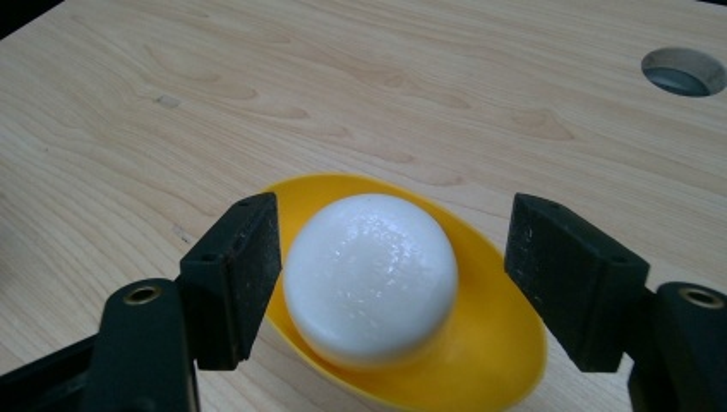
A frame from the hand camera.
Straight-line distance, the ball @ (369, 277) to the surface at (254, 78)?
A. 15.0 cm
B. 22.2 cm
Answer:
B
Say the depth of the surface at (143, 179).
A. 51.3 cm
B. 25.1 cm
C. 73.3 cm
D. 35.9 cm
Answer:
B
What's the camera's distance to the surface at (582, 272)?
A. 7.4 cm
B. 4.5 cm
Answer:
A
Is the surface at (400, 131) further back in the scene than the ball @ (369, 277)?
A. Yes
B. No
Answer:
A
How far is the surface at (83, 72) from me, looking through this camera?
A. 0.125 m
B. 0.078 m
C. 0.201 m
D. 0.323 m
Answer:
D
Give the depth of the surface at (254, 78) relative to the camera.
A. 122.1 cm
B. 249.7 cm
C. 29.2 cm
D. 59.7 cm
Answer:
C
